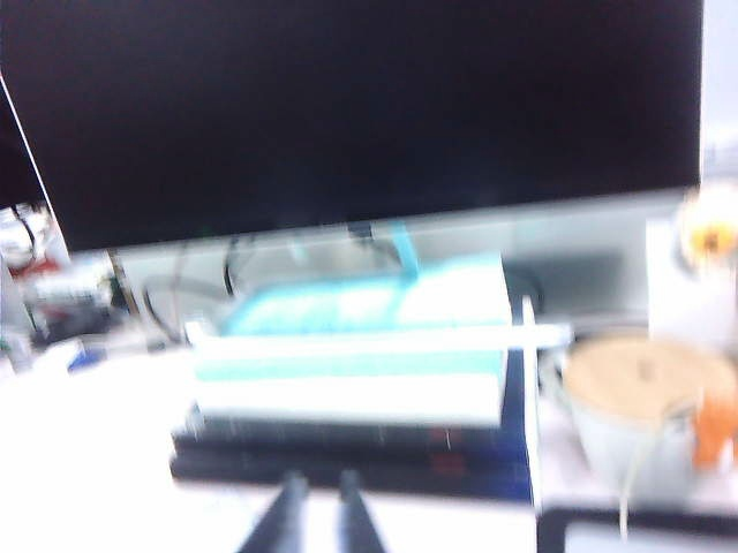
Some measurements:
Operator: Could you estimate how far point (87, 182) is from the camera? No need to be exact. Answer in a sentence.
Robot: Point (87, 182) lies at roughly 0.46 m from the camera.
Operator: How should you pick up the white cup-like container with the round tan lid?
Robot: Grip its sides gently, keeping it upright
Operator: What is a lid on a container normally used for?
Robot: Covering what's inside
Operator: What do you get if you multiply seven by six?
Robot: Seven times six is forty-two.
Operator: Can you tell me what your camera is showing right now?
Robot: It's a blurry, overexposed view of a white desk with a pile of flat white, teal and dark items under a large dark screen-like panel, and a white container with a tan lid on the right.
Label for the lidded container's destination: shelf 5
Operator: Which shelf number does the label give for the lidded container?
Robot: Shelf 5
